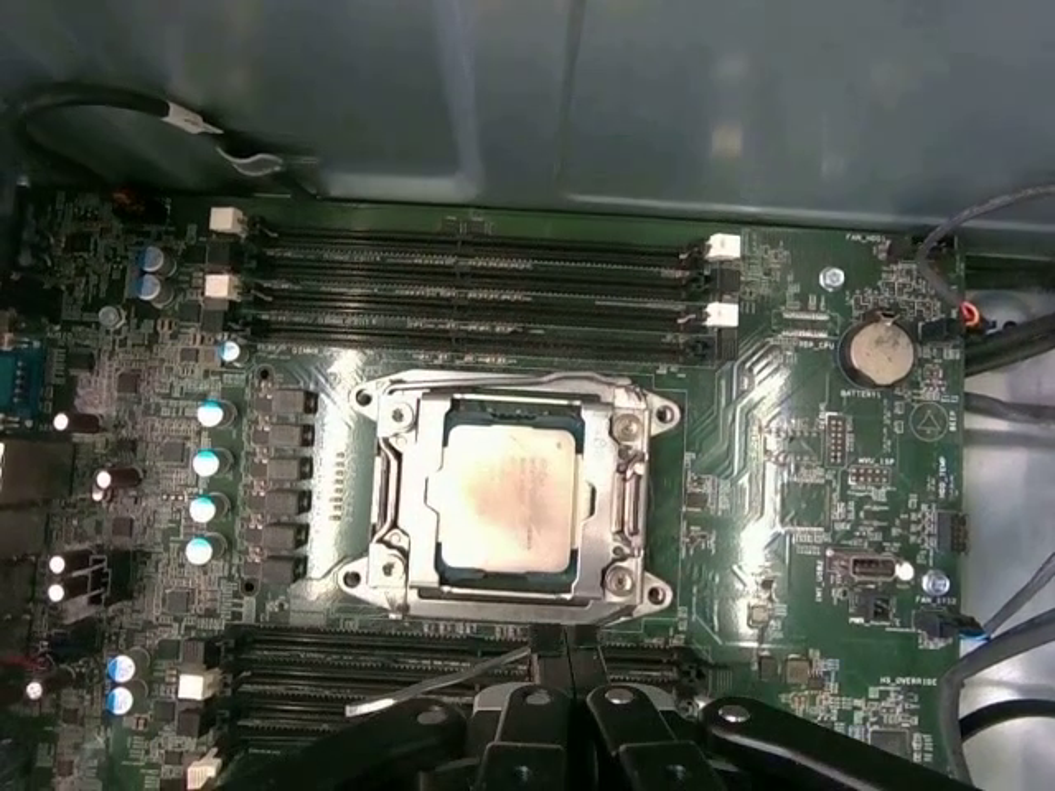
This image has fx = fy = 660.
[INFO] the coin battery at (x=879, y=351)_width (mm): 23
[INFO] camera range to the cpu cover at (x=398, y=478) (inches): 7.8
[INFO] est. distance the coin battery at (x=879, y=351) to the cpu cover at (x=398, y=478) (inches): 6.0
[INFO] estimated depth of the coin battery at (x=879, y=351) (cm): 20.1
